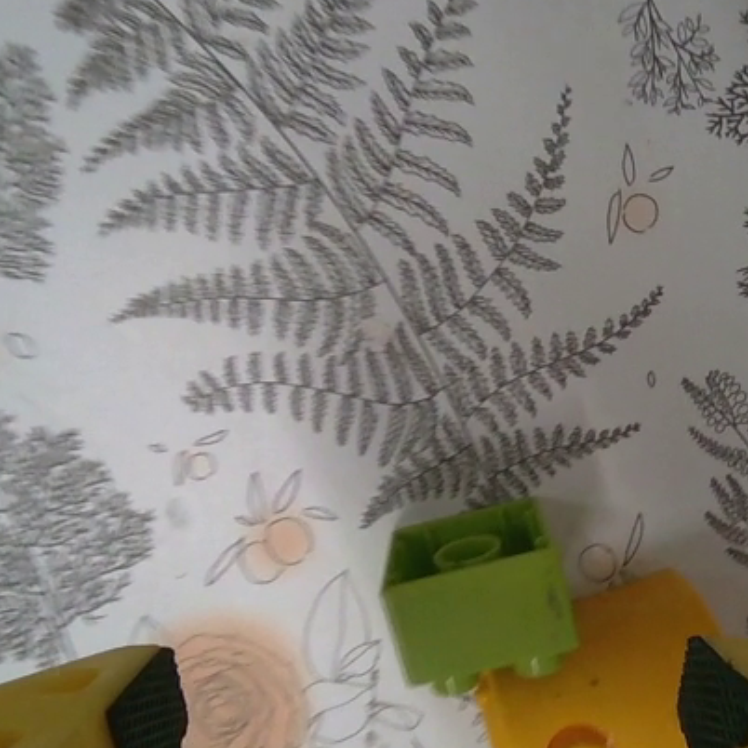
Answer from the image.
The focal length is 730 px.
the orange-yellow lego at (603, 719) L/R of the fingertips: right
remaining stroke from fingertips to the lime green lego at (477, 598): 1 inch
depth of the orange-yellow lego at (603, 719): 5 inches
